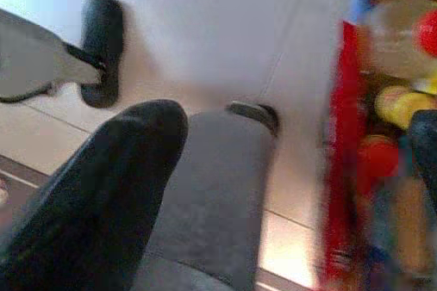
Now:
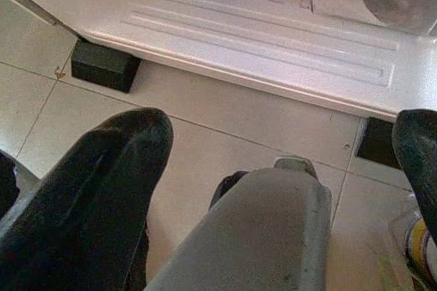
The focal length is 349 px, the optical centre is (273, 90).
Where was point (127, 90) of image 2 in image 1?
out of view
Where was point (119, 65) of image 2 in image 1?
out of view
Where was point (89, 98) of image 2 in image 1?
out of view
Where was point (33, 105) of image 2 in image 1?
out of view
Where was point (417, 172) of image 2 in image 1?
on the gripper
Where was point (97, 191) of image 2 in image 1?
on the gripper
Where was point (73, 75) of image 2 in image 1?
out of view
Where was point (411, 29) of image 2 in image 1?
out of view
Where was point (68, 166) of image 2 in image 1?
on the gripper
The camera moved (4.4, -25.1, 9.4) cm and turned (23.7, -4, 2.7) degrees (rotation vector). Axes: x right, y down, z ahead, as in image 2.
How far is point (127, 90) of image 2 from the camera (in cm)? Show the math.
Same point in image 1: out of view, so can't triangulate
Estimated depth ≈ 63.8 cm
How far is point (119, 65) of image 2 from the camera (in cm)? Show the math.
Same point in image 1: out of view, so can't triangulate
Estimated depth ≈ 61.5 cm
